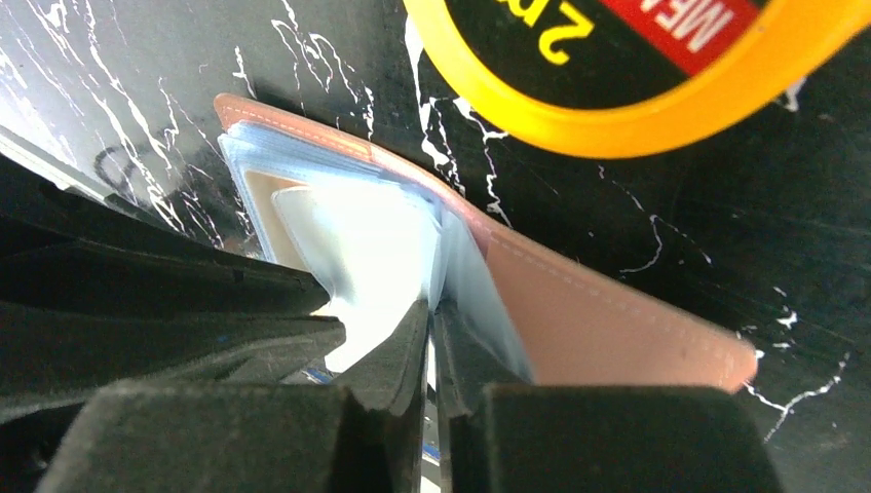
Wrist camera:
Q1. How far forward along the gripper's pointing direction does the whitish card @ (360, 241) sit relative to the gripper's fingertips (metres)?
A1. Approximately 0.010 metres.

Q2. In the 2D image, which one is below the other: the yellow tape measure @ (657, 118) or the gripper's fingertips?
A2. The gripper's fingertips appear below the yellow tape measure @ (657, 118) in the 2D image.

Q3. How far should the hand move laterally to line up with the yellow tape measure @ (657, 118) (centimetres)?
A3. Should be 2.9 centimetres to the right.

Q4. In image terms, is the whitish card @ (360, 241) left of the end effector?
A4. yes

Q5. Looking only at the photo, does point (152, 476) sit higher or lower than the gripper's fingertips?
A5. Point (152, 476) is lower in the photo.

